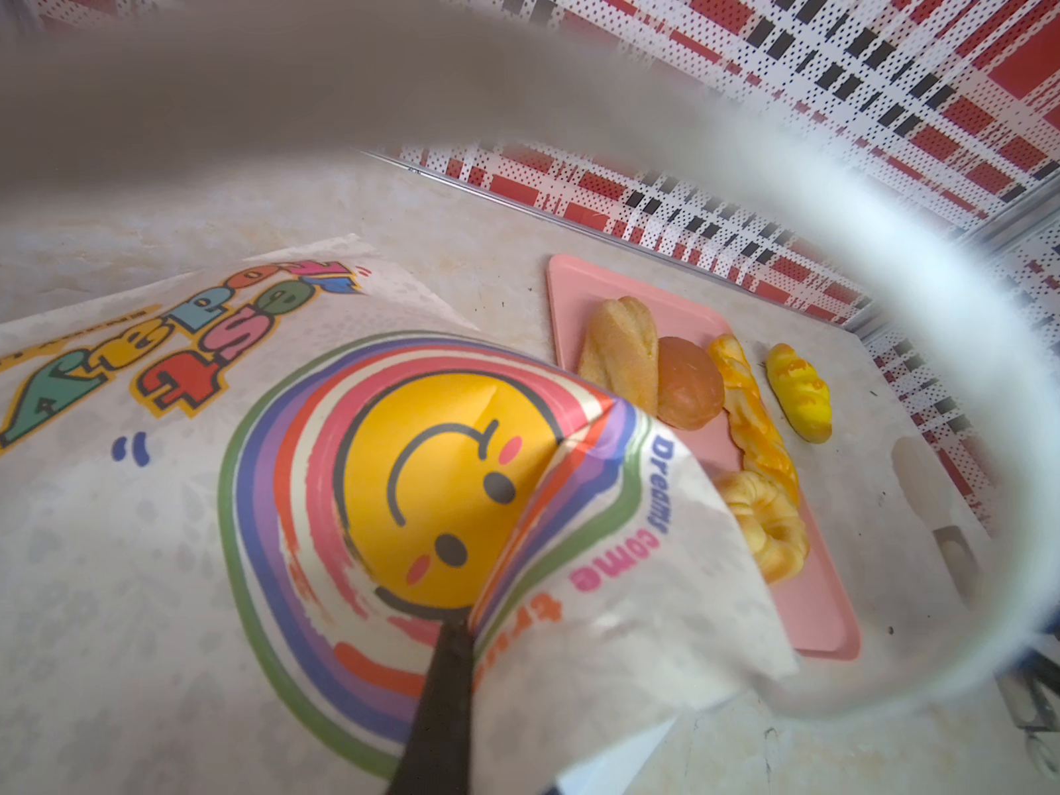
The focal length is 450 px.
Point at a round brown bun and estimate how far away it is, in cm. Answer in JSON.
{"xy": [693, 393], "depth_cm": 42.2}
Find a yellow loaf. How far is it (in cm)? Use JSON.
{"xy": [799, 387], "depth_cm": 53.1}
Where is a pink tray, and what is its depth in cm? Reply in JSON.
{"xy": [812, 600], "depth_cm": 39.4}
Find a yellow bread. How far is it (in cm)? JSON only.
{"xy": [772, 525], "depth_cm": 36.9}
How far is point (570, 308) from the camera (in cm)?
48.6
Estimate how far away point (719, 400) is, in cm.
42.9
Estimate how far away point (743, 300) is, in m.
0.66
